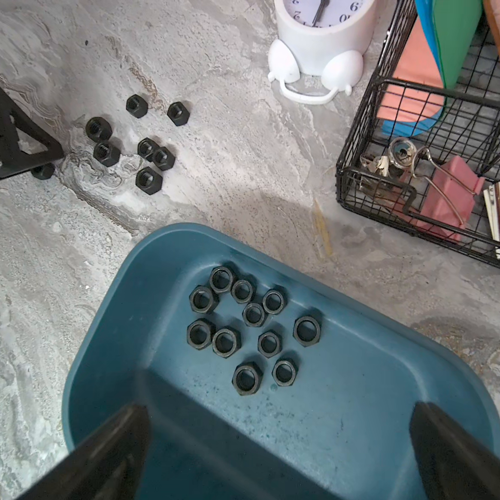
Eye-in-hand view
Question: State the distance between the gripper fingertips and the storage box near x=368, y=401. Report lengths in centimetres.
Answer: 14.4 centimeters

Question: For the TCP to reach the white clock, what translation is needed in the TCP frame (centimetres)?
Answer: right by 3.0 centimeters, up by 12.8 centimeters and forward by 21.8 centimeters

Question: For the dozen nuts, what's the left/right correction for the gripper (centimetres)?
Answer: left by 4.8 centimeters

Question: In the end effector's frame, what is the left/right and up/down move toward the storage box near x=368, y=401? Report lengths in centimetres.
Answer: right by 6.2 centimeters and down by 9.9 centimeters

